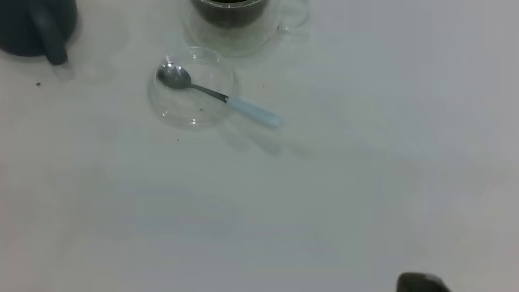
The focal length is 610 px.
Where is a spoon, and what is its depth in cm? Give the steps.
Position in the image: (170, 74)
Edge pixels: (158, 69), (280, 123)
Size in the image = sqrt((280 - 158)^2 + (123 - 69)^2) = 133 px
Physical size ≈ 12.9 cm
Depth = focal length * physical size / size in the image = 610 * 12.9 / 133 = 59.2 cm
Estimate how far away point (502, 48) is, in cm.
61.1
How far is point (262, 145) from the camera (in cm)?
54.6
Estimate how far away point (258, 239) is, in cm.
49.9
